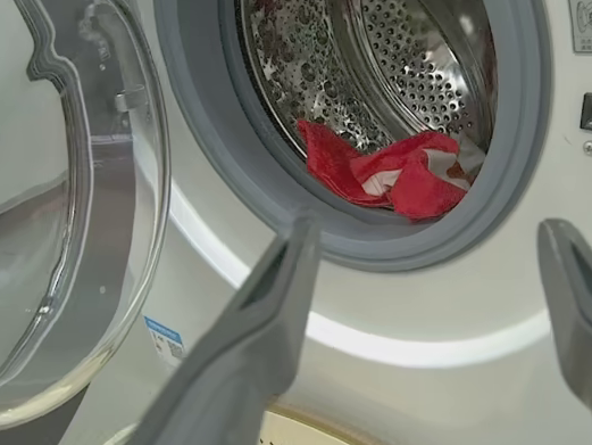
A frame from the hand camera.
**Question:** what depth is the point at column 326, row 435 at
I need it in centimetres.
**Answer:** It's 50.4cm away.

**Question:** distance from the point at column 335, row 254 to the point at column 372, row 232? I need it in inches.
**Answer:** That's roughly 1.3in.

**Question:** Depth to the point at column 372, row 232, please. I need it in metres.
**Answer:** Estimated at 0.437m.

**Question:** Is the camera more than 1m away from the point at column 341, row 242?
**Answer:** no

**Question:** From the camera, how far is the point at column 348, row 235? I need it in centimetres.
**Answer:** The point at column 348, row 235 sits about 43.9cm away.

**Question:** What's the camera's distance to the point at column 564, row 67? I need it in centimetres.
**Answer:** The camera is 26.7cm from the point at column 564, row 67.

